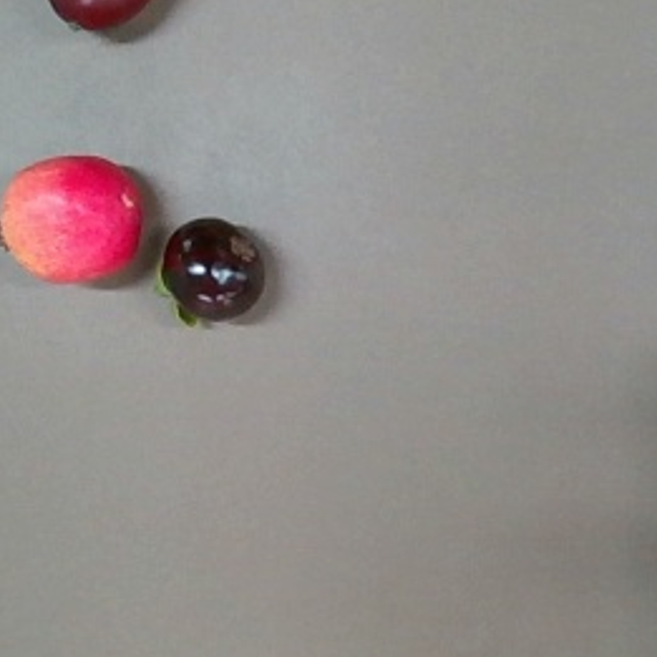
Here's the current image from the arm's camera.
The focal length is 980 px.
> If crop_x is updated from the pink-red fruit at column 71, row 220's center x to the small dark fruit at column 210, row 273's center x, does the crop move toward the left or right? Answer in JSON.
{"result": "right"}
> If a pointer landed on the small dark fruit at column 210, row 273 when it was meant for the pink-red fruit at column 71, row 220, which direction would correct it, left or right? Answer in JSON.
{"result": "left"}
